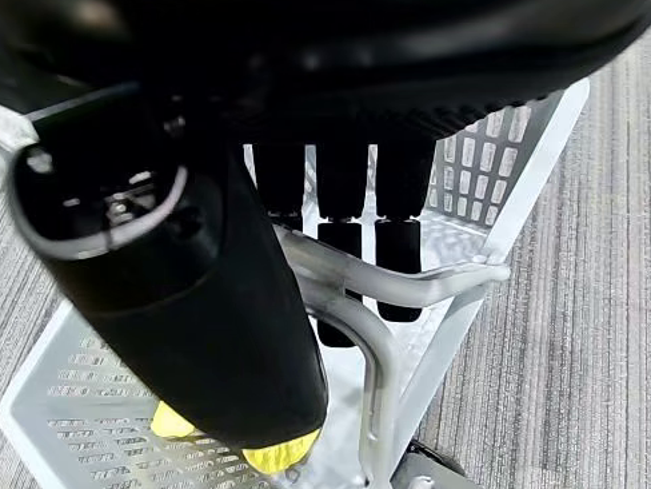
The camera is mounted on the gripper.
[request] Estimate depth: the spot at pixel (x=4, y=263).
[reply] About 725 mm.
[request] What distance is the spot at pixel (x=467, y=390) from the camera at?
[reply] It's 562 mm away.
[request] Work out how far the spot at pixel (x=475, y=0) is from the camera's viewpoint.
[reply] 50 mm or so.
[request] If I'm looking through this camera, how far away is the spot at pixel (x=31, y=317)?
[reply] Depth: 679 mm.
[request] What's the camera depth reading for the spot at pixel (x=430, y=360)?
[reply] That's 244 mm.
